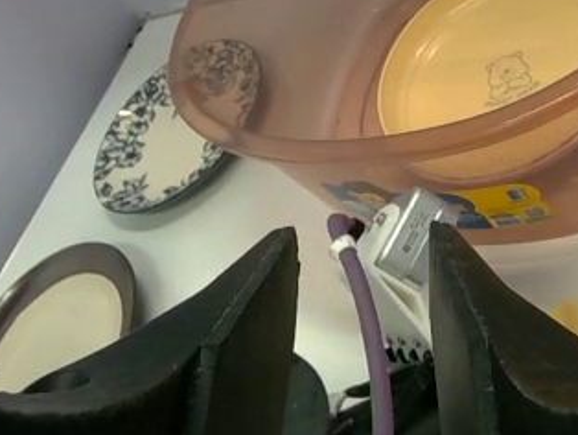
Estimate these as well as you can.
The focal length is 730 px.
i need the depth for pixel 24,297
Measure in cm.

75.4 centimetres

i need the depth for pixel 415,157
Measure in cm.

35.8 centimetres

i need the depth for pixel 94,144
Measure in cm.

87.9 centimetres

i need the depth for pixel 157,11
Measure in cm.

101.5 centimetres

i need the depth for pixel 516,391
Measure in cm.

6.7 centimetres

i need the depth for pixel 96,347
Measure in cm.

66.7 centimetres

